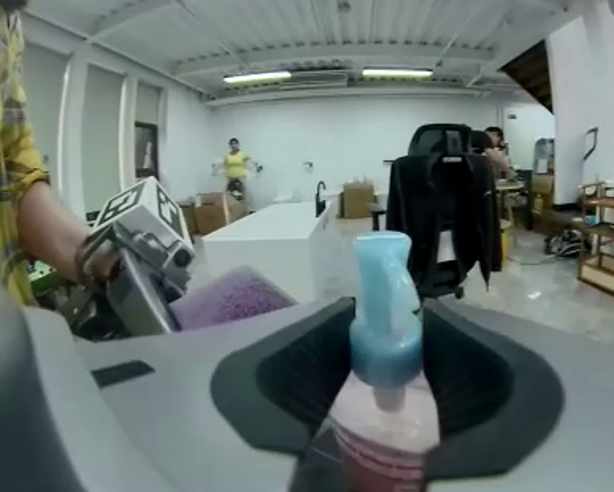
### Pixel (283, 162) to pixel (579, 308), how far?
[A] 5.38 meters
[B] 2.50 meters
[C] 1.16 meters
A

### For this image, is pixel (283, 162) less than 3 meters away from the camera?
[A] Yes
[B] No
B

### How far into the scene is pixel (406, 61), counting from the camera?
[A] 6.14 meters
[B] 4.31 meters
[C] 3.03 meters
C

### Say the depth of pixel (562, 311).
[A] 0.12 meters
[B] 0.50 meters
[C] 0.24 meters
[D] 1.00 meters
D

